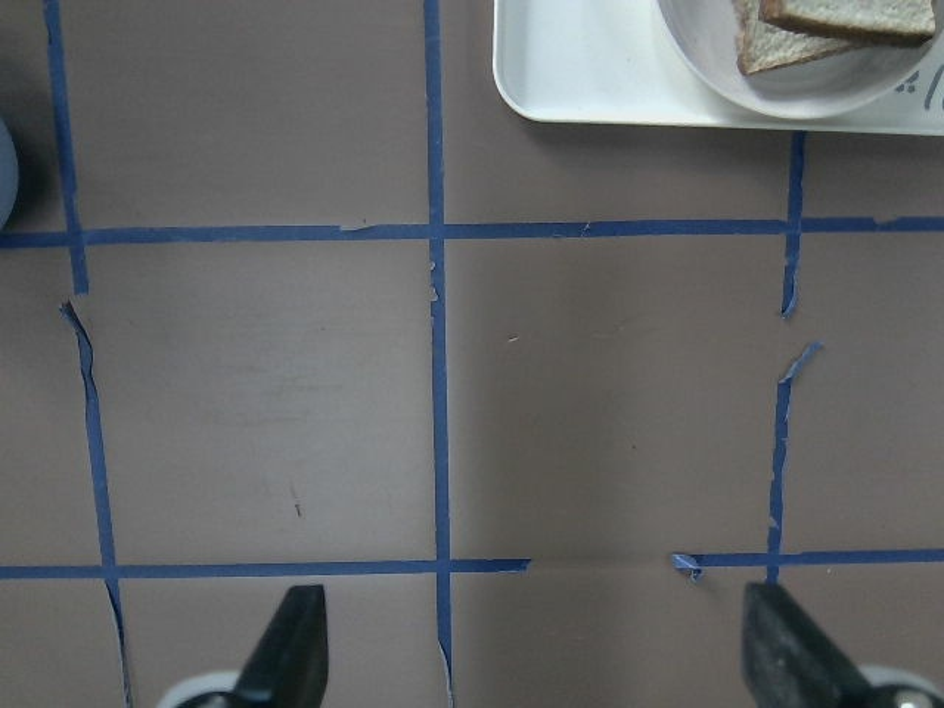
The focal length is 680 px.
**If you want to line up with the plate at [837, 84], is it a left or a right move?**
From what I can see, right.

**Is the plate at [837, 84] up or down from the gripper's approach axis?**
To aim directly at the plate at [837, 84], the end effector must shift, in its own frame, up.

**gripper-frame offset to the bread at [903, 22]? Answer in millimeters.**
You'd move 239 millimeters to the right, 227 millimeters up and 262 millimeters forward.

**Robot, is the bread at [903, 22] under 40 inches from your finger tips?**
yes

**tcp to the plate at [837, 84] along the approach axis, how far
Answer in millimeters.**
Close to 303 millimeters.

